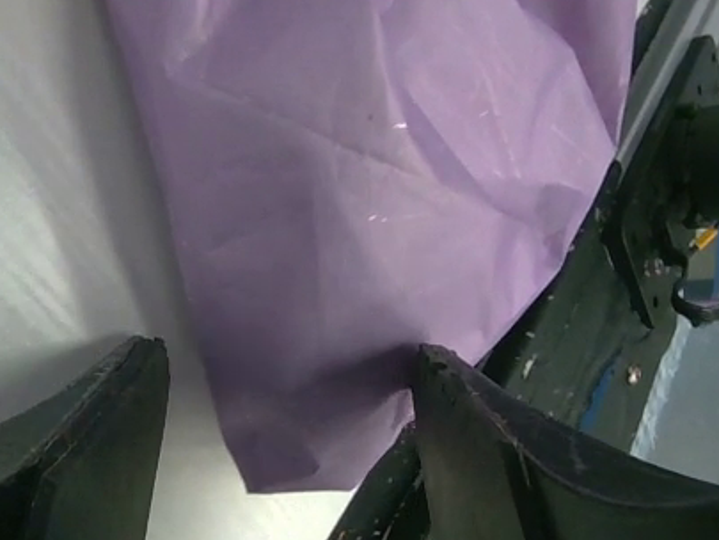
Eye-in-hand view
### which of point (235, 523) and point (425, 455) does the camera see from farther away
point (235, 523)

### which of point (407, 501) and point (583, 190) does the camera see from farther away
point (407, 501)

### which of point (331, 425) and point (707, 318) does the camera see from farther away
point (707, 318)

